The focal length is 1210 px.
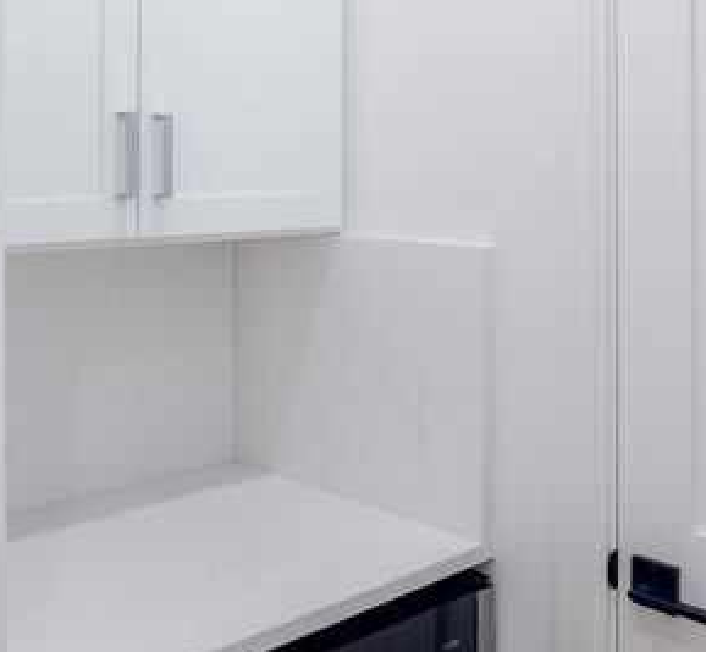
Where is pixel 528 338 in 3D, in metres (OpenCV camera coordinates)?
(0.25, 0.02, 1.71)

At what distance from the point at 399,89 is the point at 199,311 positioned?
0.56 metres

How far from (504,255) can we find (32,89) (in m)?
0.66

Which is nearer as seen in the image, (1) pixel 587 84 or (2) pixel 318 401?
(1) pixel 587 84

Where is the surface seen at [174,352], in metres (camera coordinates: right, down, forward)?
(-0.31, 0.05, 2.17)

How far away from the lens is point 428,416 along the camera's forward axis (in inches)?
73.1

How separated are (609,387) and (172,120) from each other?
0.71 m

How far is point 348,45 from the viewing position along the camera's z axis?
201cm

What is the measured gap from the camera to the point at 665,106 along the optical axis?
5.04 ft

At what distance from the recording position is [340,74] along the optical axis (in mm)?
2008

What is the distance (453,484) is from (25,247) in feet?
2.27

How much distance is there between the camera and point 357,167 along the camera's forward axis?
1993 millimetres

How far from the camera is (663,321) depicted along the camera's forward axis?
5.06 feet

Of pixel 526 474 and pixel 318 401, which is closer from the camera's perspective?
pixel 526 474

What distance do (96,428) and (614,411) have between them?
91 cm

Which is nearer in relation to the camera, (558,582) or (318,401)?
(558,582)

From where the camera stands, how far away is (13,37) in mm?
1601

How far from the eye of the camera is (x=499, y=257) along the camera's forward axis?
1.76m

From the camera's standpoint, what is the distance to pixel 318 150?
1.97m

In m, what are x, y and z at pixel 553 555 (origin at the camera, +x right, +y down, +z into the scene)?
(0.29, 0.33, 1.69)

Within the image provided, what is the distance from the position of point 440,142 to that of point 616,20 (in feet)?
1.13
